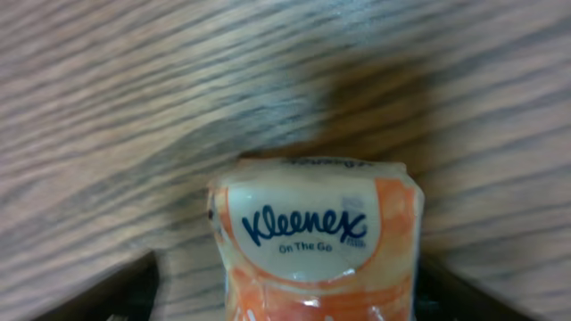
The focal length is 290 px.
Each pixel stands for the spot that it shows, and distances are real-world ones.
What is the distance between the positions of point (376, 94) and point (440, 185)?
0.04 metres

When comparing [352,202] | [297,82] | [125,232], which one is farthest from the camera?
[125,232]

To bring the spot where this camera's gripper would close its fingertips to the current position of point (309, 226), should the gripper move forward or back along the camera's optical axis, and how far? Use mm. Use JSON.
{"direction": "back", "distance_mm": 25}

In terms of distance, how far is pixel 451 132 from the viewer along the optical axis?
0.280ft

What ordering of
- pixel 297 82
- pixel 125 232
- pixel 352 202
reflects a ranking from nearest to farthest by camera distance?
1. pixel 352 202
2. pixel 297 82
3. pixel 125 232

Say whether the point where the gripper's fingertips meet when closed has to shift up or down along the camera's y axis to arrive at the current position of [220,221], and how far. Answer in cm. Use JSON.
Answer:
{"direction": "up", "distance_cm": 1.8}

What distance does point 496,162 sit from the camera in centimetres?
8.5

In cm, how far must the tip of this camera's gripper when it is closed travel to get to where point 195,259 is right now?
3.9

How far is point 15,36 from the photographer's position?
10.1 cm

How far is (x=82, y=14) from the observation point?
0.311ft

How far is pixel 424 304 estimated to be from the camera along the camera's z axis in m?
0.08

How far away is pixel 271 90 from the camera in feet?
0.30

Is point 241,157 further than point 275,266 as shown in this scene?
Yes

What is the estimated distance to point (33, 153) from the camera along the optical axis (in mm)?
113

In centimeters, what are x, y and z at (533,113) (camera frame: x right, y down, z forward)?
(7.1, -1.3, 8.1)

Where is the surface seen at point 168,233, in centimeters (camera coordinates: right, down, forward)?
(-4.4, 2.9, 11.2)

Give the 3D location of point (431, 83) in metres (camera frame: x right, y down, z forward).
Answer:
(0.043, -0.022, 0.083)

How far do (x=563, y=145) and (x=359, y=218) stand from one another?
0.07 metres

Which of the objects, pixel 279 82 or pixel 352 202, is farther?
pixel 279 82

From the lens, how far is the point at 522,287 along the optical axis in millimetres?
94

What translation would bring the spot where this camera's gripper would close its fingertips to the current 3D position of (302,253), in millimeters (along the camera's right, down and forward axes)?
(5, -12, -24)

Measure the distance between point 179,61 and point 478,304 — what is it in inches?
4.04

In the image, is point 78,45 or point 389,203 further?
point 78,45

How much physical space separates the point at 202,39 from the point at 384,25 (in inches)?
2.15

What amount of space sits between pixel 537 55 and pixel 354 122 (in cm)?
5.0

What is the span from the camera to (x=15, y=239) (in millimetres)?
126

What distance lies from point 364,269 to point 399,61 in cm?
5.8
